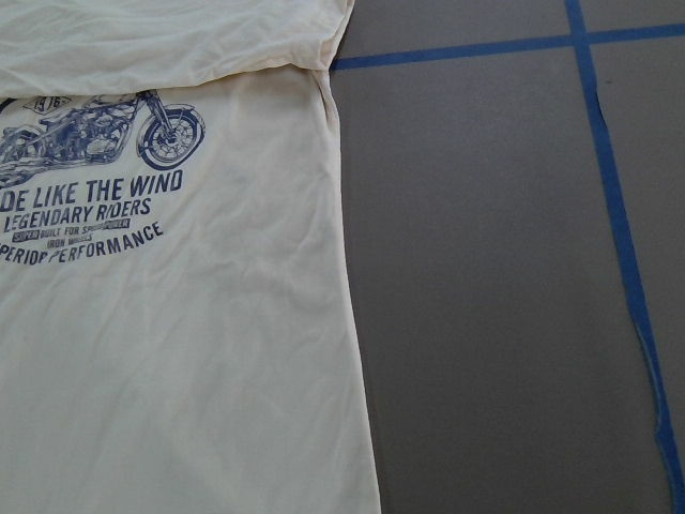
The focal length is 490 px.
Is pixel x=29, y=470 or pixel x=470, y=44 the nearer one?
Pixel x=29, y=470
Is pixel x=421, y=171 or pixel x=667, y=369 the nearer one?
Pixel x=667, y=369
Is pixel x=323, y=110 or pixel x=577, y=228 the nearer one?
Pixel x=577, y=228
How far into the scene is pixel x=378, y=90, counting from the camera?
Approximately 34.9 centimeters
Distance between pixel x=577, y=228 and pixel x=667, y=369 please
Approximately 8.9 centimeters
